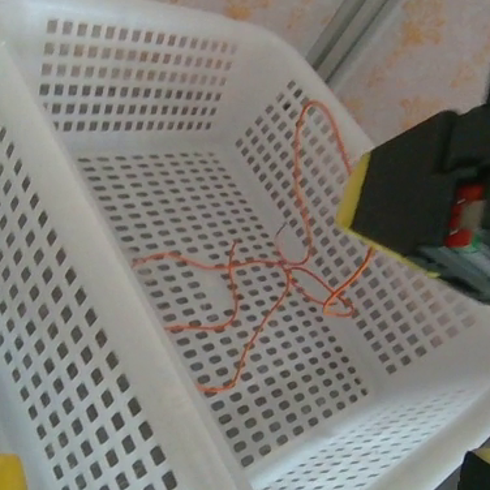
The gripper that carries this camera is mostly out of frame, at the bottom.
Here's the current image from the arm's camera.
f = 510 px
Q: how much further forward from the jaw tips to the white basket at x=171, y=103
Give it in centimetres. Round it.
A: 37 cm
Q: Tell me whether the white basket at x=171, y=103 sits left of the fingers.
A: yes
